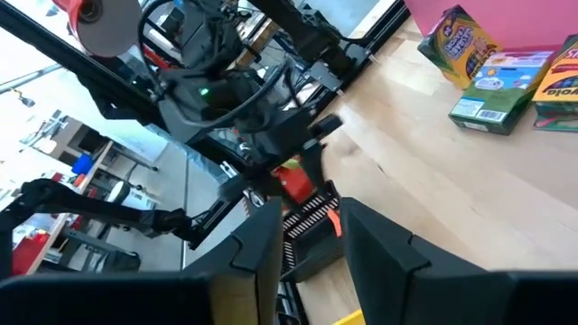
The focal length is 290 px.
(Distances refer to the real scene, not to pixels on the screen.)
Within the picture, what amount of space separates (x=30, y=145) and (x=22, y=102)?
65.1cm

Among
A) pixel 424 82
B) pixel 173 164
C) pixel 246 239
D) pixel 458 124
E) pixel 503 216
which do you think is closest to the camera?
pixel 246 239

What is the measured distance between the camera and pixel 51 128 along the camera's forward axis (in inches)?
180.92

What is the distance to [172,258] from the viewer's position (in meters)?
3.088

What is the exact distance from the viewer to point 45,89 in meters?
4.448

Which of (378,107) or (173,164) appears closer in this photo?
(378,107)

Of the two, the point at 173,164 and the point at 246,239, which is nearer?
the point at 246,239

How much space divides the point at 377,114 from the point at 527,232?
0.325 metres

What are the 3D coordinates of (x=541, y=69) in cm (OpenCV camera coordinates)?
(30.5, -11.1, 35.0)

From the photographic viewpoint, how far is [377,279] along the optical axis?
0.075 meters

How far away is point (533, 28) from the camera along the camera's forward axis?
393 mm

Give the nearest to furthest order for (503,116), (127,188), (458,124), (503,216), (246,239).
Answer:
1. (246,239)
2. (503,216)
3. (503,116)
4. (458,124)
5. (127,188)

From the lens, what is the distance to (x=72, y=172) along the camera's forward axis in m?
4.558

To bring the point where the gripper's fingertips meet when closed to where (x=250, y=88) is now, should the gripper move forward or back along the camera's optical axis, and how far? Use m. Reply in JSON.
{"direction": "forward", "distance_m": 0.242}

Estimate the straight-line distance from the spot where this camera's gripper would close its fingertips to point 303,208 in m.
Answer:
0.397

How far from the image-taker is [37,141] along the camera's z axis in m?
4.500

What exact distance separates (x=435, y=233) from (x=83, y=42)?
1.990 ft

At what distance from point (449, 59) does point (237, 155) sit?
19.47 inches

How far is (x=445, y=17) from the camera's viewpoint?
392 millimetres

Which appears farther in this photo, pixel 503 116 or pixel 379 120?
pixel 379 120

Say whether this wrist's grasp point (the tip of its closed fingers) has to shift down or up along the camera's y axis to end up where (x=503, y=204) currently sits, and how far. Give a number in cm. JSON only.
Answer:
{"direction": "down", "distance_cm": 3.0}

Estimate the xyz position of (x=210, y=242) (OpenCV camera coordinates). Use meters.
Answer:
(-0.208, 0.219, 0.791)

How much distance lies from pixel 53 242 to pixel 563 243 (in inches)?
173.99

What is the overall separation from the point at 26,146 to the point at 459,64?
581.8 centimetres

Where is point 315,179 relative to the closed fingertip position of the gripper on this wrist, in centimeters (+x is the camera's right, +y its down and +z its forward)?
(2.8, 0.7, 30.0)

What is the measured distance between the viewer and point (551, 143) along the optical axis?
0.322 meters

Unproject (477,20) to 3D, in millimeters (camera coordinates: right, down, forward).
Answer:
(291, -216, 447)
